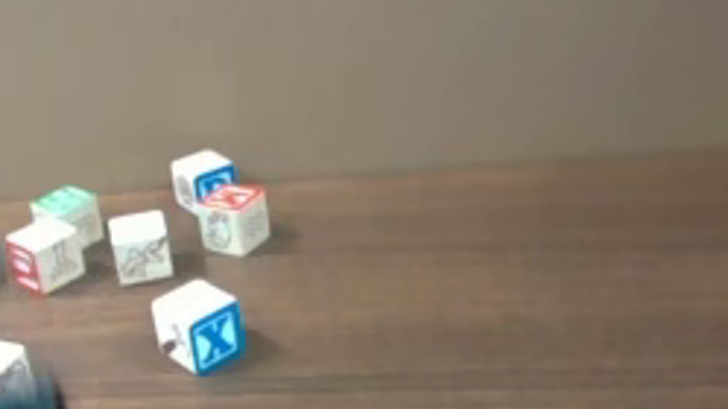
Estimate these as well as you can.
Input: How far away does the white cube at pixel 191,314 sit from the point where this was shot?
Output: Its depth is about 0.446 meters.
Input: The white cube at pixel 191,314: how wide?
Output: Close to 0.042 meters.
